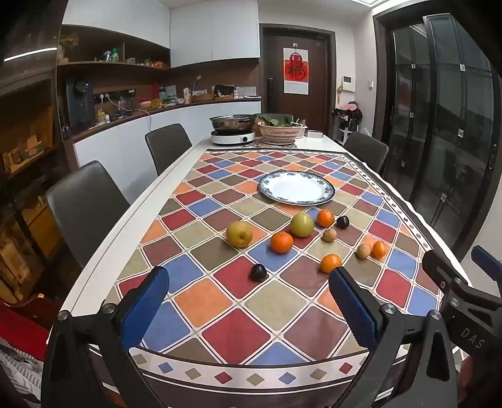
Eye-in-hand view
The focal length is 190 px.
Q1. Would the green apple at (239, 233) go between two walls 8.5 cm apart? Reply YES or NO.
A1. YES

Q2. Verify: width of the orange at (281, 241) > 7 cm? Reply YES or NO.
A2. NO

Q3. How far from the blue-patterned white plate at (283, 186) is the orange at (281, 241)?
A3. 26.2 cm

